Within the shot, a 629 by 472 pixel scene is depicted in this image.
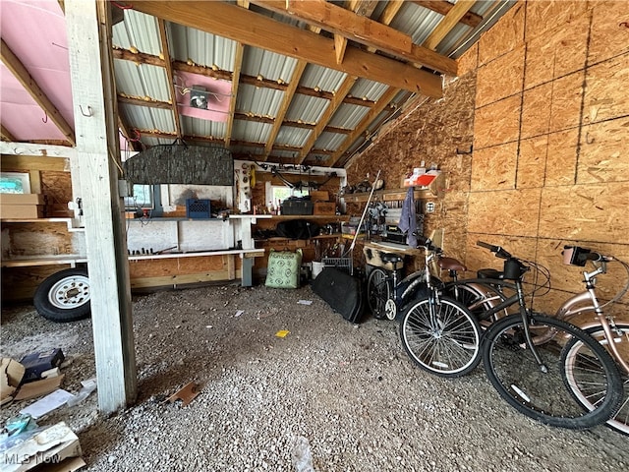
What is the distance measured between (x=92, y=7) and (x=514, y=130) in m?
3.64

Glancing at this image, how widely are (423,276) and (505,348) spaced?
1084mm

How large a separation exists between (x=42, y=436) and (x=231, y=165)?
380cm

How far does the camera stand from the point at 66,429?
1475 mm

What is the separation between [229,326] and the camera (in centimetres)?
311

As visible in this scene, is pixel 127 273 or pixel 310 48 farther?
pixel 310 48

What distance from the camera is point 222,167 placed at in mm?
4367

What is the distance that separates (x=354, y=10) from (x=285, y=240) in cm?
382

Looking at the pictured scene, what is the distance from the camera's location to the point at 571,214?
2.29 meters

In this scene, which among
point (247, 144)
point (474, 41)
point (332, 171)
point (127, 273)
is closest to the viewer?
point (127, 273)

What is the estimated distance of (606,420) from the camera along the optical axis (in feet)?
5.25

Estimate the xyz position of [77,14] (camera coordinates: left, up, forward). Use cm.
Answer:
(139, 130, 147)

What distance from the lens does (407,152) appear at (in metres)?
3.92

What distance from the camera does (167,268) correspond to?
14.8 feet

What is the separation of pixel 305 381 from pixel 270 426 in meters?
0.49

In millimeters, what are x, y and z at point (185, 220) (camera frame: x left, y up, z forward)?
(2231, 263, 4332)

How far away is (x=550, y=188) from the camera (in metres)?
2.41

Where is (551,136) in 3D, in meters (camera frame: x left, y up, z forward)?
(-2.26, 0.95, 2.39)

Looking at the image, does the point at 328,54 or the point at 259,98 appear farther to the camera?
the point at 259,98

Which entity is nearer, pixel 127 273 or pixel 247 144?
pixel 127 273

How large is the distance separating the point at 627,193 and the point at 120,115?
546 cm

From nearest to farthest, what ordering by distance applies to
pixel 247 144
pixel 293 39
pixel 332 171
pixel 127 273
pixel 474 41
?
pixel 127 273 → pixel 293 39 → pixel 474 41 → pixel 247 144 → pixel 332 171

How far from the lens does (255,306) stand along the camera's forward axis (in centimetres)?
380
